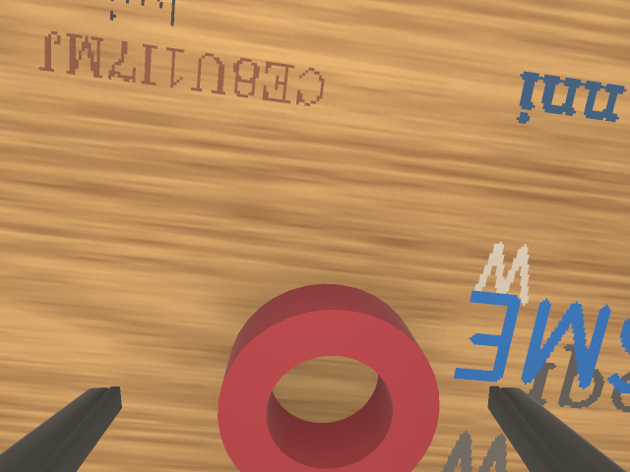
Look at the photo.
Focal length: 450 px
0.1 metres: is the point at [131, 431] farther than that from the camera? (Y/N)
Y
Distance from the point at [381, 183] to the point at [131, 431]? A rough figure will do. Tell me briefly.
Looks like 0.10 metres.
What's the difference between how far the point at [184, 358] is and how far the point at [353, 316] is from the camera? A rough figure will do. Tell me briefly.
Estimated 0.02 metres.
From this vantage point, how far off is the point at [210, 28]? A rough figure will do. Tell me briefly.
It's about 0.11 metres away.
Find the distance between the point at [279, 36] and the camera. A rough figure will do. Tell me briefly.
Somewhere near 0.11 metres.
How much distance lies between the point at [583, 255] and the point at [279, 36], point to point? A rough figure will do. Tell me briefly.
It comes to 0.10 metres.
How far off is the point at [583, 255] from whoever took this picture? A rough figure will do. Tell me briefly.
It's about 0.13 metres away.
